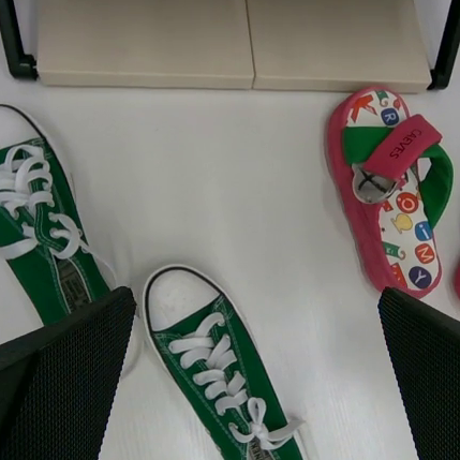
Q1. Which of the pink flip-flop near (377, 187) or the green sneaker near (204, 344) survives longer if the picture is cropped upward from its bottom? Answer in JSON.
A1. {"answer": "the pink flip-flop"}

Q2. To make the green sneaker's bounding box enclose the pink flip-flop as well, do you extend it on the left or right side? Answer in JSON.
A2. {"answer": "right"}

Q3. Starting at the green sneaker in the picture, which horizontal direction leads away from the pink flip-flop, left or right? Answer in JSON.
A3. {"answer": "left"}

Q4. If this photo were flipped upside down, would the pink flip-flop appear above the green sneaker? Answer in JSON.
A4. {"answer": "no"}

